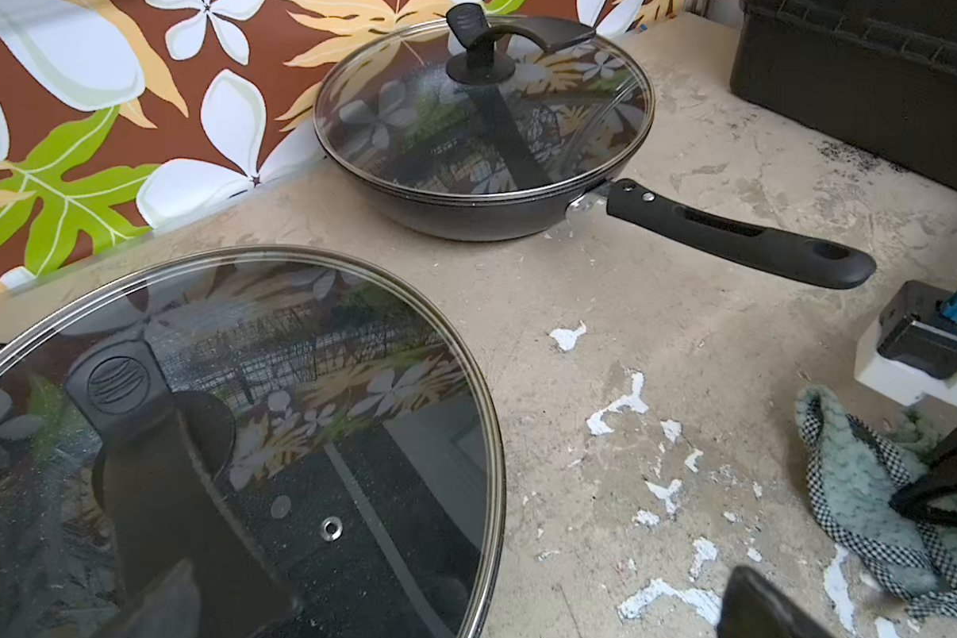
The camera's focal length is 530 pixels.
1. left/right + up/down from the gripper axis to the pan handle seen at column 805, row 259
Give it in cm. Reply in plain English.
To center the pan handle seen at column 805, row 259 on the tool axis, the gripper moves 18.7 cm to the right and 2.6 cm down.
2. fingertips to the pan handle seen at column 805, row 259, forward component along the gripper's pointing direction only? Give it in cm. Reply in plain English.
Along the gripper's pointing direction, the pan handle seen at column 805, row 259 lies ahead of the fingertips by 20.8 cm.
